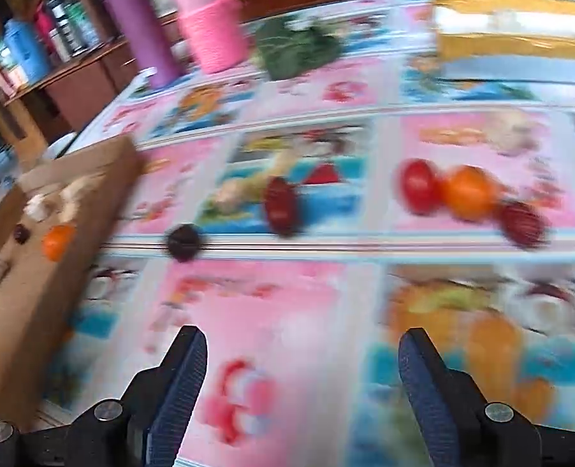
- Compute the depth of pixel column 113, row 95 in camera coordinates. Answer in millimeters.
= 1485
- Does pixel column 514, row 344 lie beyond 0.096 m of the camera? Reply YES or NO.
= YES
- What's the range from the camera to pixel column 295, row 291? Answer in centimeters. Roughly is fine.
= 22
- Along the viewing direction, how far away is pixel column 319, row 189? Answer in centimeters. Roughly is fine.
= 27
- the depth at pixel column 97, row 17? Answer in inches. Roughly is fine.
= 55
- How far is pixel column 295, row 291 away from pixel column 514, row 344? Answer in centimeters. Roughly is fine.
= 12
